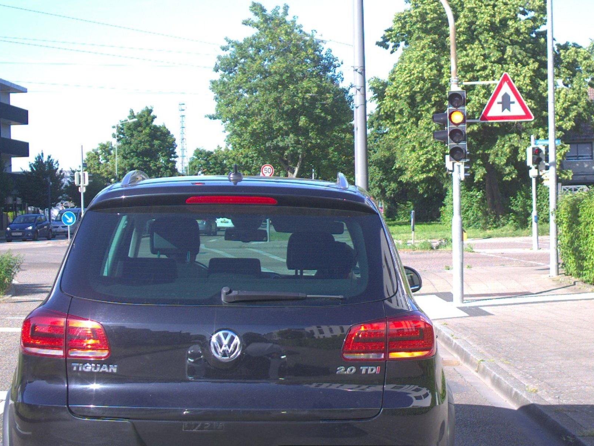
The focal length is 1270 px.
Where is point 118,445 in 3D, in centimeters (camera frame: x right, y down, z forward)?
(-66, 82, 473)

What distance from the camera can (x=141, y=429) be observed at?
4.65m

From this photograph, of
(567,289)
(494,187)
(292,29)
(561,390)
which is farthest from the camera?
(292,29)

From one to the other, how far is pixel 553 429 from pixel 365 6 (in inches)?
1726

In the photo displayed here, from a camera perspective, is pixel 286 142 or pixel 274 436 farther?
pixel 286 142

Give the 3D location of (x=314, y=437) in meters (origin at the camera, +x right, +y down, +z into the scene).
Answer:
(0.06, 0.78, 4.66)

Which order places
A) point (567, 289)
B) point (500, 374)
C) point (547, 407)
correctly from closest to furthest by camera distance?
1. point (547, 407)
2. point (500, 374)
3. point (567, 289)

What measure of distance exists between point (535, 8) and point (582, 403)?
4165cm

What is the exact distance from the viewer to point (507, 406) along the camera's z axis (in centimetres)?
1015

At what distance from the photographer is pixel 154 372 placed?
476cm

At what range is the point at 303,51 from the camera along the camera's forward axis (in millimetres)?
67041

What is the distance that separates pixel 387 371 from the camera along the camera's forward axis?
481 centimetres

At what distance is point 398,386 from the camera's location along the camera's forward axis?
15.8 feet

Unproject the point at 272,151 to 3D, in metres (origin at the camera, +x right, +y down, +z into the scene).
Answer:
(-1.40, -4.07, 72.66)

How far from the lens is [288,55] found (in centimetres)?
6809

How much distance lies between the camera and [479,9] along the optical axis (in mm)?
50048

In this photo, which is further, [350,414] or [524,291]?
[524,291]

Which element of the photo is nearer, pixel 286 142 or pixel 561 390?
pixel 561 390

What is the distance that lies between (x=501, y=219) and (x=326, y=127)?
57.4 ft

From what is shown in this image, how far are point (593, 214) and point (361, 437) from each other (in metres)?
17.3

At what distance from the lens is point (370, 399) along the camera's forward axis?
469 cm

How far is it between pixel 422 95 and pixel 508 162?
15.9 ft

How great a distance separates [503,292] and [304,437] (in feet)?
56.8
